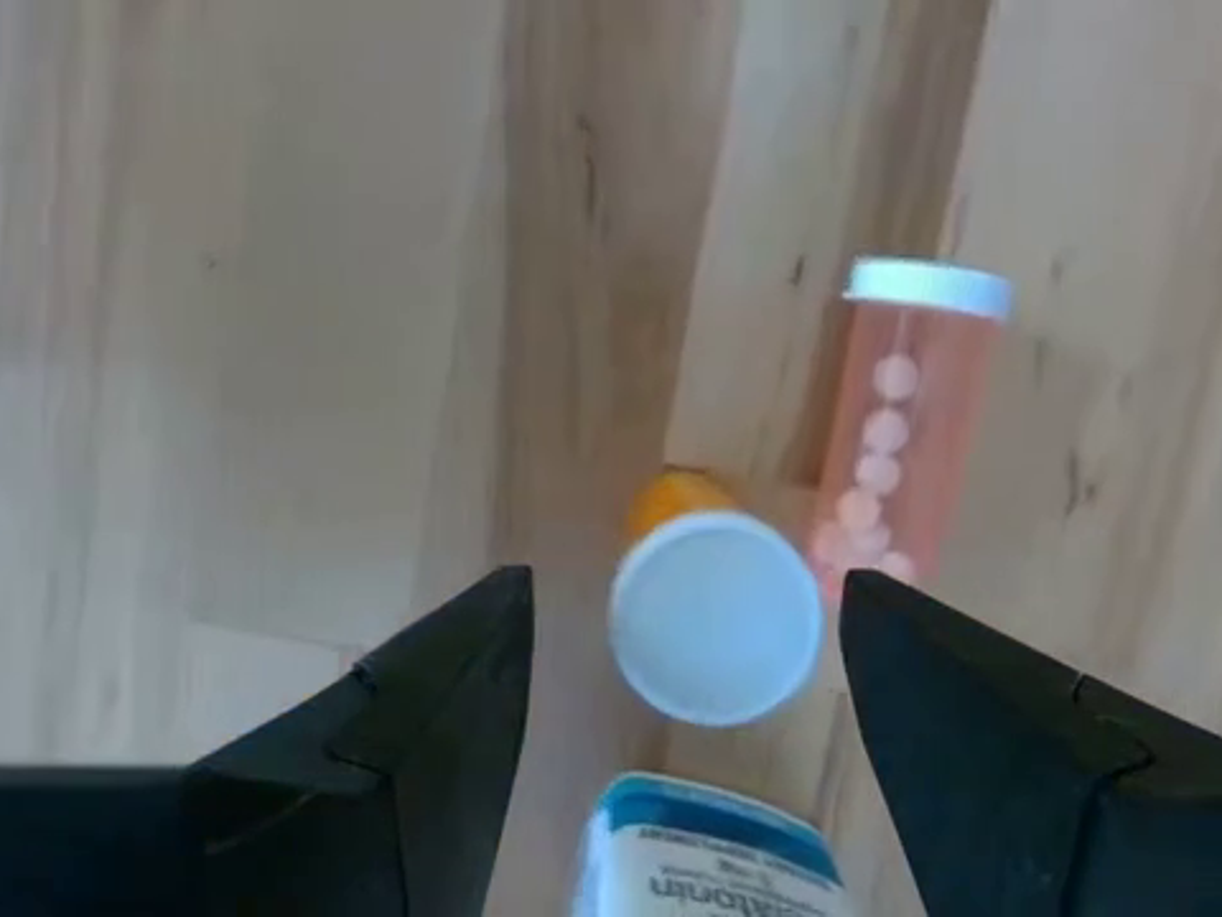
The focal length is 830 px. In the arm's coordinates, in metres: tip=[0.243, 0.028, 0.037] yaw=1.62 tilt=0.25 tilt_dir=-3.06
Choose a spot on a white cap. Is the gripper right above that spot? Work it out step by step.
White cap: at (711, 620)
Going straight down, the gripper lands at: (704, 606)
Error right in the picture ~ 0.001 m
Error up in the picture ~ -0.002 m
Picture right, in the arm's axes = (cos(yaw), sin(yaw)) = (cos(1.62), sin(1.62)) = (-0.049, 0.999)
Picture up, in the arm's axes = (-sin(yaw), cos(yaw)) = (-0.999, -0.049)
Move = error right * picture right + error up * picture up = 0.001 * (-0.049, 0.999) + (-0.002) * (-0.999, -0.049) = (0.002, 0.001) m
New position = tip + move = (0.243, 0.028) + (0.002, 0.001) = (0.245, 0.029) m
Length of the move = sqrt(0.002**2 + 0.001**2) = 0.002 m
Lined up (within 0.02 m)? 0.002 < 0.02, so yes
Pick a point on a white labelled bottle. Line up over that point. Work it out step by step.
White labelled bottle: at (698, 854)
Going straight down, the gripper lands at: (704, 606)
Error right in the picture ~ 0.001 m
Error up in the picture ~ -0.053 m
Picture right, in the arm's axes = (cos(yaw), sin(yaw)) = (cos(1.62), sin(1.62)) = (-0.049, 0.999)
Picture up, in the arm's axes = (-sin(yaw), cos(yaw)) = (-0.999, -0.049)
Move = error right * picture right + error up * picture up = 0.001 * (-0.049, 0.999) + (-0.053) * (-0.999, -0.049) = (0.053, 0.004) m
New position = tip + move = (0.243, 0.028) + (0.053, 0.004) = (0.296, 0.032) m
Length of the move = sqrt(0.053**2 + 0.004**2) = 0.053 m
Lined up before moving (within 0.02 m)? 0.053 >= 0.02, so no
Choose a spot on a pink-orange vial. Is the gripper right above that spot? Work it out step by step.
Pink-orange vial: at (889, 434)
Going straight down, the gripper lands at: (704, 606)
Error right in the picture ~ 0.039 m
Error up in the picture ~ 0.020 m
Picture right, in the arm's axes = (cos(yaw), sin(yaw)) = (cos(1.62), sin(1.62)) = (-0.049, 0.999)
Picture up, in the arm's axes = (-sin(yaw), cos(yaw)) = (-0.999, -0.049)
Move = error right * picture right + error up * picture up = 0.039 * (-0.049, 0.999) + 0.020 * (-0.999, -0.049) = (-0.022, 0.038) m
New position = tip + move = (0.243, 0.028) + (-0.022, 0.038) = (0.221, 0.066) m
Length of the move = sqrt((-0.022)**2 + 0.038**2) = 0.044 m
Lined up (within 0.02 m)? 0.044 >= 0.02, so no
